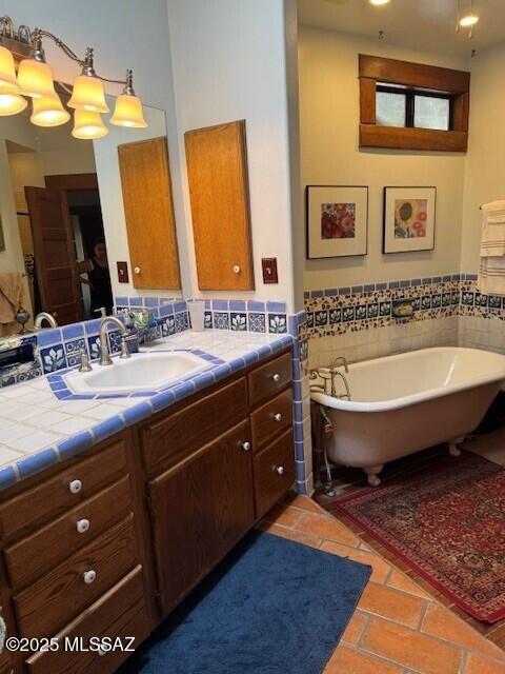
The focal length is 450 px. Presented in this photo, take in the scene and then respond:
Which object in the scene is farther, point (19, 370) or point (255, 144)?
point (255, 144)

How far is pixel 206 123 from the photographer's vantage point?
2236 millimetres

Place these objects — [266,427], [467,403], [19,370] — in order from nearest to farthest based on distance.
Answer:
[19,370]
[266,427]
[467,403]

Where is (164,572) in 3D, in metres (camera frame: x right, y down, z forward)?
(-0.29, 0.79, 1.50)

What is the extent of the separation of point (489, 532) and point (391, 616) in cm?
80

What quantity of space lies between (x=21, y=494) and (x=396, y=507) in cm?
193

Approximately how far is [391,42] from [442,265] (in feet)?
5.19

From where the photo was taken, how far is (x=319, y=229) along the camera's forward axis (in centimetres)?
289

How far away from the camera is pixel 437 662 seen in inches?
57.6

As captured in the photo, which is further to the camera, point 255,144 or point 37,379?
point 255,144

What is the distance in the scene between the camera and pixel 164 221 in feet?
7.60

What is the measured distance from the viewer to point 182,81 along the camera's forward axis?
2.27m

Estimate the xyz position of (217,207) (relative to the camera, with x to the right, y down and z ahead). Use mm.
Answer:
(-178, -652, 2273)

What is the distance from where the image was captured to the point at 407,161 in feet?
10.4

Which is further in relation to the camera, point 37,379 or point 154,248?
point 154,248

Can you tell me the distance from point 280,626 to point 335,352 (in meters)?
1.82

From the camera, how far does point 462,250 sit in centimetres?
354

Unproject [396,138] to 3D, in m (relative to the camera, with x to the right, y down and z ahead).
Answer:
(0.98, -1.35, 3.06)

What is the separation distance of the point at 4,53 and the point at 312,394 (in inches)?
77.3

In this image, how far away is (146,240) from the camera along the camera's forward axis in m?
2.28

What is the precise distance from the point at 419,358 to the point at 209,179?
2017 millimetres

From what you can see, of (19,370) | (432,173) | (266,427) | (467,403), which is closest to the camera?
(19,370)

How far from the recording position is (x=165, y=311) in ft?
7.68
